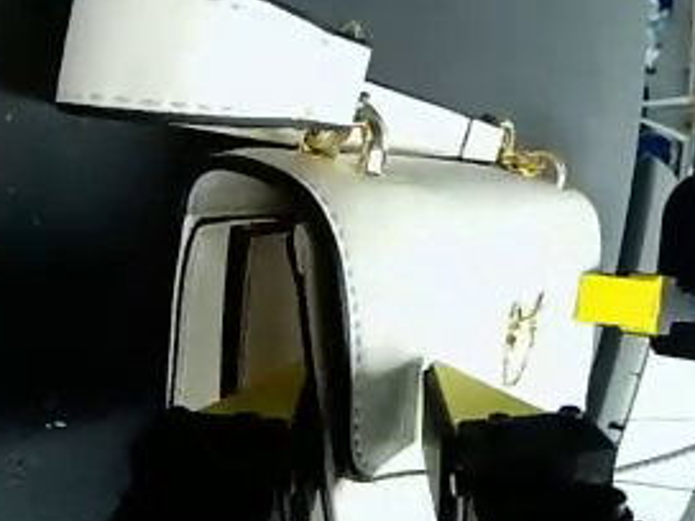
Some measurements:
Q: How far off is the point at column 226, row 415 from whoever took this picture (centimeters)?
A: 9.0 centimeters
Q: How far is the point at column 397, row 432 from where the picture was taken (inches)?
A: 4.7 inches
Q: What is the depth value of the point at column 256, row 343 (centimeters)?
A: 11.9 centimeters
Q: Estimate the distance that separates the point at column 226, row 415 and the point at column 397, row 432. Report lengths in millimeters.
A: 44 millimeters
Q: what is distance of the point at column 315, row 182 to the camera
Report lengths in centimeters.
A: 10.4 centimeters
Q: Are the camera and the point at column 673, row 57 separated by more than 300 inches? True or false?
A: false
